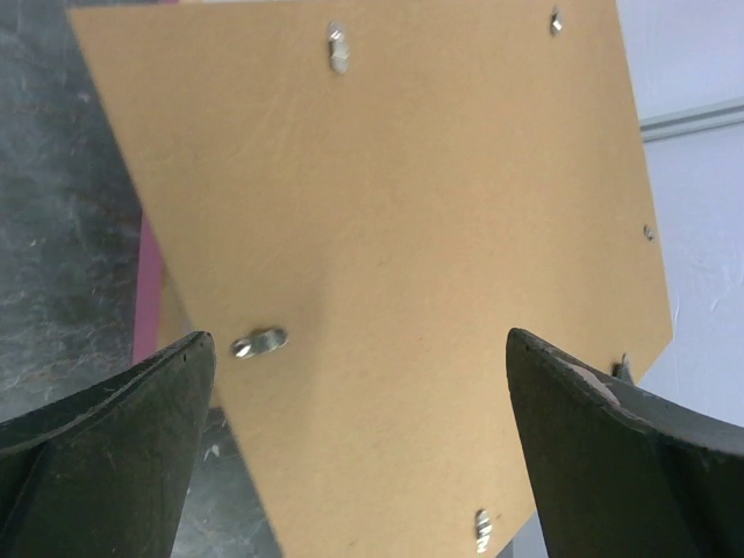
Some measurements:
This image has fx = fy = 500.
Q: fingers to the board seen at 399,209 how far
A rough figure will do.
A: 0.11 meters, roughly.
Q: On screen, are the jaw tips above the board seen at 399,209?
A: No.
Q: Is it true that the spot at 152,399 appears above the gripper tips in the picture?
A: No.
